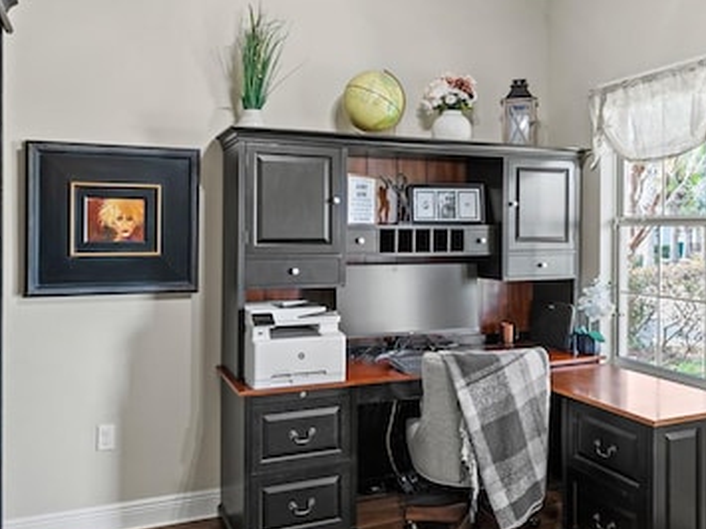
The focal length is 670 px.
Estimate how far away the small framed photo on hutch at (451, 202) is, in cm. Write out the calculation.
Edge pixels: (409, 204), (483, 203)
Real size ≈ 38.0 cm
Apparent size = √((483 − 409)² + (204 − 203)²) = 74 px
Depth = focal length × real size ÷ apparent size = 670 × 38.0 ÷ 74 = 344.1 cm
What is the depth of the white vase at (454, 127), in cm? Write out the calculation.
Edge pixels: (430, 127), (472, 127)
Real size ≈ 21.9 cm
Apparent size = 472 − 430 = 42 px
Depth = focal length × real size ÷ apparent size = 670 × 21.9 ÷ 42 = 349.4 cm
